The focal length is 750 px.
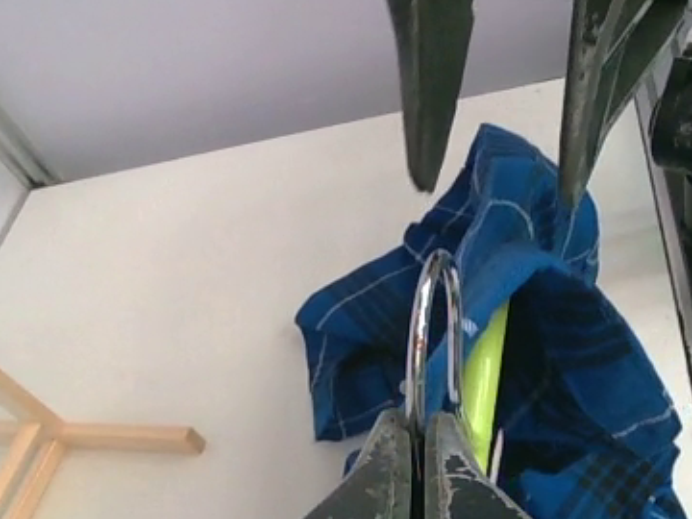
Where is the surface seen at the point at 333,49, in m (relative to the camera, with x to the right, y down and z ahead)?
(-0.011, -0.223, 0.834)

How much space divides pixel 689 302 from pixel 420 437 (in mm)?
453

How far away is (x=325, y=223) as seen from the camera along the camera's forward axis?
72.3 centimetres

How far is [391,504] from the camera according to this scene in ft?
0.308

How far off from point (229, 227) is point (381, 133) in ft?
0.601

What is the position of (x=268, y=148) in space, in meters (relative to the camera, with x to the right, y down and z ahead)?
(-0.082, -0.118, 0.847)

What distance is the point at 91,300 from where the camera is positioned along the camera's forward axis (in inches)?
30.34

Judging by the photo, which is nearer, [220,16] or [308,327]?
[308,327]

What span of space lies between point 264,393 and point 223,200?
10.66 inches

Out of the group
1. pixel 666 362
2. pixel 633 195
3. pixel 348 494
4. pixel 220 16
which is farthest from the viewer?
pixel 220 16

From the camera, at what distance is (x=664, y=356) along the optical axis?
49.3 centimetres

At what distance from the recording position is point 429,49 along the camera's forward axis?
0.217 m

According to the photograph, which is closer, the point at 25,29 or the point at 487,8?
the point at 487,8

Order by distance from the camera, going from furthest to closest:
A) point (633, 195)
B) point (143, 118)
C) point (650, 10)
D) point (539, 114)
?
point (143, 118) > point (539, 114) > point (633, 195) > point (650, 10)

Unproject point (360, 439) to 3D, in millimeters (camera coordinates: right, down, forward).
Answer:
(11, 132, 540)

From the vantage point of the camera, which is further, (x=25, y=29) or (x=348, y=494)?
(x=25, y=29)

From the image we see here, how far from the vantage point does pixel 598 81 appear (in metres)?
0.198

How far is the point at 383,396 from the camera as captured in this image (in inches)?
21.86

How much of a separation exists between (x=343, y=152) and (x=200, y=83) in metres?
0.205

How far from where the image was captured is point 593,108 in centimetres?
19.8

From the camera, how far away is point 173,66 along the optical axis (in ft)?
2.880

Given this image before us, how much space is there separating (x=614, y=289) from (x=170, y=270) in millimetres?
428

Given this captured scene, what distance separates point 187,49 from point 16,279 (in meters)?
0.309
